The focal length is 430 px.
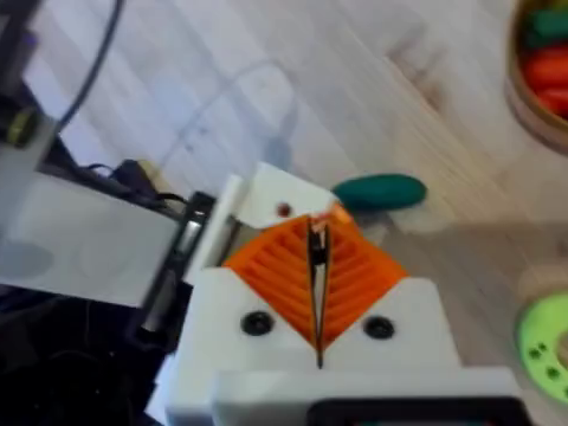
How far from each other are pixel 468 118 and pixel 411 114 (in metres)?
0.052

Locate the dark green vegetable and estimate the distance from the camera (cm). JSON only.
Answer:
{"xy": [381, 193], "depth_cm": 38.5}

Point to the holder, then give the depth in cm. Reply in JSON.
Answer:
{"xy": [271, 202], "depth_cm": 26.4}

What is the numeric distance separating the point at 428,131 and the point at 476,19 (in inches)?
4.41

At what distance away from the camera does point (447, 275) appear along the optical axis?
1.276 ft

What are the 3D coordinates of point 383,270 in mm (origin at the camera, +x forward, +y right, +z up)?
(160, 37, -21)

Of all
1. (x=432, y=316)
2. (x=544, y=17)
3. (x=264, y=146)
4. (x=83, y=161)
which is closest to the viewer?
(x=432, y=316)

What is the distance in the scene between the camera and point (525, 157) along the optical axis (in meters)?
0.369

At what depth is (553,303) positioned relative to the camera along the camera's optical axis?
0.343 metres

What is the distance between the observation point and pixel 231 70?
0.476 meters

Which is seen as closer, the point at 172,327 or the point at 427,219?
the point at 172,327

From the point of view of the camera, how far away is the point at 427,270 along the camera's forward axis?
15.58 inches

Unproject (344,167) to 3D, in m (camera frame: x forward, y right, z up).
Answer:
(0.427, 0.061, 0.045)

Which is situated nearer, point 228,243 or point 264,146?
point 228,243

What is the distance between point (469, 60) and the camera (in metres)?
0.389

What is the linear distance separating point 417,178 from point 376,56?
0.420ft

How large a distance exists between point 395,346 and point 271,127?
360mm

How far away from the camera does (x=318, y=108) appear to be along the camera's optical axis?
1.440ft

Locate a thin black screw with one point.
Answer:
(316, 256)

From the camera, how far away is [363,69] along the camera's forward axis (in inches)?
16.68
